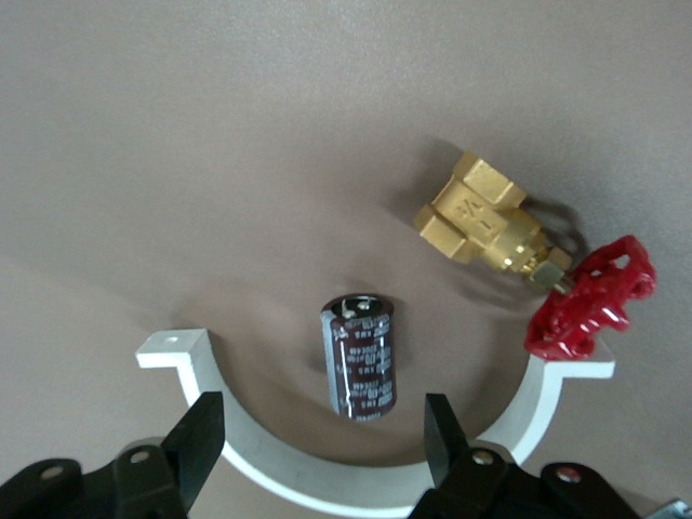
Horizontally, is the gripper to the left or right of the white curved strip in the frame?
left
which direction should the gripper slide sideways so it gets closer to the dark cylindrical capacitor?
right
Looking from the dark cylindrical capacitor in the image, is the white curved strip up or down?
down
